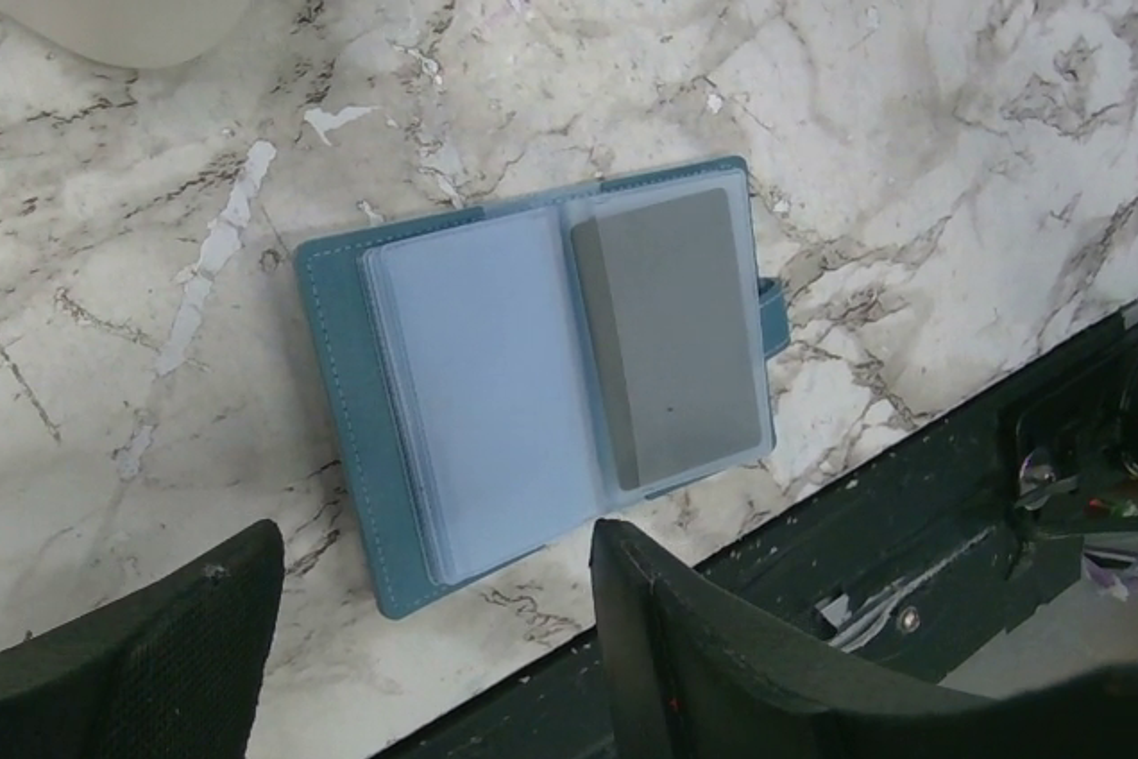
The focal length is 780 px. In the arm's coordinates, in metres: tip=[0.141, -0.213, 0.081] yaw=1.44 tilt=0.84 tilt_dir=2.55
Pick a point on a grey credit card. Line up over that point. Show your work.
Grey credit card: at (659, 272)
Spot straight below the gripper: (343, 480)
Error right in the image ~ 0.100 m
Error up in the image ~ 0.055 m
Image right, in the arm's axes = (cos(yaw), sin(yaw)) = (cos(1.44), sin(1.44)) = (0.130, 0.991)
Image up, in the arm's axes = (-sin(yaw), cos(yaw)) = (-0.991, 0.130)
Move = error right * image right + error up * image up = 0.100 * (0.130, 0.991) + 0.055 * (-0.991, 0.130) = (-0.042, 0.106) m
Target = tip + move = (0.141, -0.213) + (-0.042, 0.106) = (0.099, -0.107) m
Distance to move = sqrt((-0.042)**2 + 0.106**2) = 0.114 m
Already lined up (within 0.02 m)? 0.114 >= 0.02, so no
